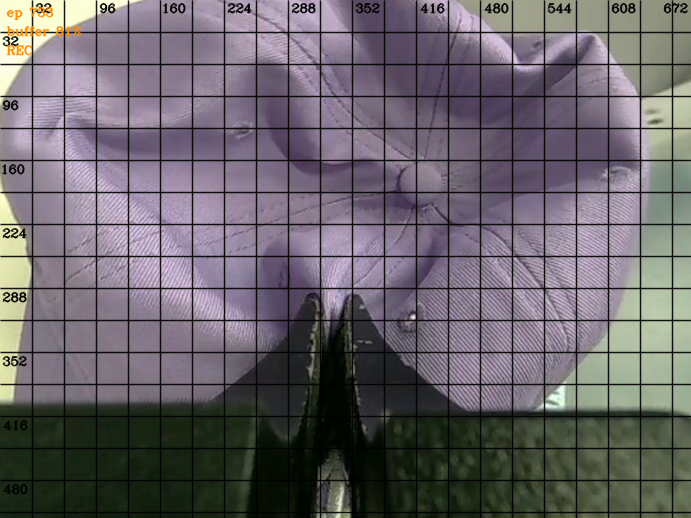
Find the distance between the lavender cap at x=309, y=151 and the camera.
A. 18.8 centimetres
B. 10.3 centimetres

A. 18.8 centimetres

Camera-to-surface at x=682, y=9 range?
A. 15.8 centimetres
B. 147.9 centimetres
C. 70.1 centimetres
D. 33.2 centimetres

C. 70.1 centimetres

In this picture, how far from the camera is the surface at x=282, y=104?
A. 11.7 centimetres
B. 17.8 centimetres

B. 17.8 centimetres

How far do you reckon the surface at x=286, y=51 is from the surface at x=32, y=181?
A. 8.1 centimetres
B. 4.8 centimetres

A. 8.1 centimetres

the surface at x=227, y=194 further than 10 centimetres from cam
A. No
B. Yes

B. Yes

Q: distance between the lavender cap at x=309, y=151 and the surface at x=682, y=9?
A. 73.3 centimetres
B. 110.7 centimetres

A. 73.3 centimetres

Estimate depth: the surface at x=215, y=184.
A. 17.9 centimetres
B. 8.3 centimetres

A. 17.9 centimetres

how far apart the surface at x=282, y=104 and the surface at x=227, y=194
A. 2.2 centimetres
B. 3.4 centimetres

B. 3.4 centimetres

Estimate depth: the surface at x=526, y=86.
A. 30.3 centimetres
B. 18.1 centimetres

B. 18.1 centimetres

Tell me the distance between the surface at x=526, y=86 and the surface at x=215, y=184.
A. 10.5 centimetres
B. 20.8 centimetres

A. 10.5 centimetres

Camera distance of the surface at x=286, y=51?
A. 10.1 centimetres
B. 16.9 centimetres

B. 16.9 centimetres

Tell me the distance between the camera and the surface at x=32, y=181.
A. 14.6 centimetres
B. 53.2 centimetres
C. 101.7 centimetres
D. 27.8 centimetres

A. 14.6 centimetres

